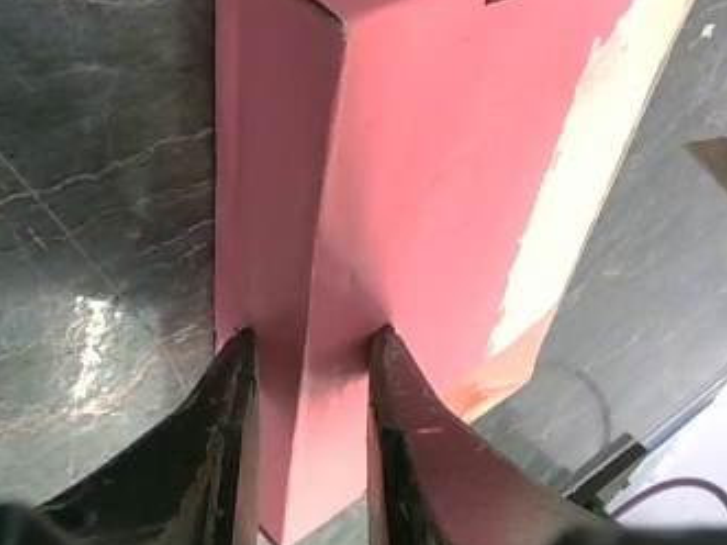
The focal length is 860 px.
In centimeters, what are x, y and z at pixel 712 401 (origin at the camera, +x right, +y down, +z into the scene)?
(34.2, 12.6, 86.3)

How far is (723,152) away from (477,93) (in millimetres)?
56

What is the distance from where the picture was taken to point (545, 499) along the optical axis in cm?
8.0

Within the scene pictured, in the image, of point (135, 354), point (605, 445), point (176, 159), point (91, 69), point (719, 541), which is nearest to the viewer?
point (719, 541)

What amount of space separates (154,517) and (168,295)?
7.3 cm

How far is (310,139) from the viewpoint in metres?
0.104

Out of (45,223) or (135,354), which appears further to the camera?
(135,354)

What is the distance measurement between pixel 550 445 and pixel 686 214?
0.156m

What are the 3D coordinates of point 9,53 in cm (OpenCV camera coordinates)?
(-3.9, -2.4, 9.3)

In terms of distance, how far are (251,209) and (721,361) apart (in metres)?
0.674

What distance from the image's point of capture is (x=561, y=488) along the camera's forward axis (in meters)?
0.572

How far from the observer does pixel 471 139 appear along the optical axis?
4.83 inches

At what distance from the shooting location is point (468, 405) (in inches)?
7.76

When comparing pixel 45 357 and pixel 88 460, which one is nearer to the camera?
pixel 45 357

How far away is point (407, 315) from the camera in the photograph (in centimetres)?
14.5

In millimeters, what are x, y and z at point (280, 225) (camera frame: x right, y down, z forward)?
(-12, -7, 119)

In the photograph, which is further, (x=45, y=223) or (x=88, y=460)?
(x=88, y=460)

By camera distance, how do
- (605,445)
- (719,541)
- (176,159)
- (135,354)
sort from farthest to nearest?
(605,445) > (135,354) > (176,159) > (719,541)

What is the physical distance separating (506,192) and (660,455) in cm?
75.7

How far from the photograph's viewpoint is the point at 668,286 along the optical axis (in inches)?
15.90

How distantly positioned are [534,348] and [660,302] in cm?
22.9

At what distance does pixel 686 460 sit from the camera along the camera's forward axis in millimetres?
901

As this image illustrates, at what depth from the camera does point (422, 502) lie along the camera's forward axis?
79 millimetres
